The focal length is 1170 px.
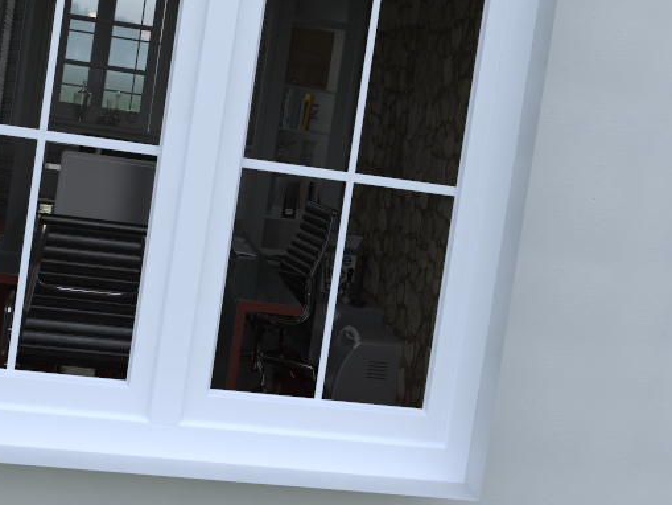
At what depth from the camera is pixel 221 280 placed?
281 centimetres

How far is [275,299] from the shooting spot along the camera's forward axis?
495 centimetres

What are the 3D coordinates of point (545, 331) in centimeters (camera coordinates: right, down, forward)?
(56, 21, 310)

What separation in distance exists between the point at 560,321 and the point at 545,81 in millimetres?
637

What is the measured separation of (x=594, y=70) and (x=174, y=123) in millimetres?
1109

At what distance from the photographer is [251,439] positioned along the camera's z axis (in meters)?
2.86

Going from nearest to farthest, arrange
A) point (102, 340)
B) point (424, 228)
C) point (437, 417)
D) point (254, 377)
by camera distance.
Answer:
point (437, 417) < point (102, 340) < point (424, 228) < point (254, 377)

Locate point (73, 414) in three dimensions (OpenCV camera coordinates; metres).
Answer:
(-0.61, 0.38, 2.78)

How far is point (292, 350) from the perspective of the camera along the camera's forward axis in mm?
7516

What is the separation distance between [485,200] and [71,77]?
613 centimetres

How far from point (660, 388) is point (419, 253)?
309 centimetres

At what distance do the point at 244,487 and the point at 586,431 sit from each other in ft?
3.03

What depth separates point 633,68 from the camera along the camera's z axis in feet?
9.98

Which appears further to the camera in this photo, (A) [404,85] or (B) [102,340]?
(A) [404,85]

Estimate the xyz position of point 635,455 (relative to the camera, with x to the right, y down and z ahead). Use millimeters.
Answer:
(814, 548, 3203)

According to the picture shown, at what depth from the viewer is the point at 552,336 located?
311cm

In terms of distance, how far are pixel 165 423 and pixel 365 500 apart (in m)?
0.59

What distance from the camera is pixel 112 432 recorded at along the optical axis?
2.80 metres

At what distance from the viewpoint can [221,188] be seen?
9.11 ft

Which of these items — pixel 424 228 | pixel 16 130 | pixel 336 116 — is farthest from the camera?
pixel 336 116

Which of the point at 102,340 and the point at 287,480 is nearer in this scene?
the point at 287,480

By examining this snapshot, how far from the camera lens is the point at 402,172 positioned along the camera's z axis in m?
6.81

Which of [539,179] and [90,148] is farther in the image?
[90,148]
